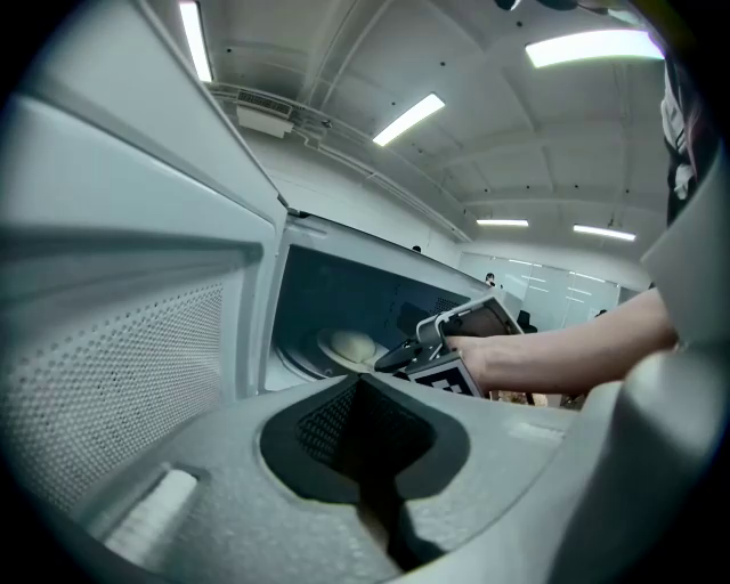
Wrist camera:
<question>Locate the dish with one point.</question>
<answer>column 325, row 341</answer>
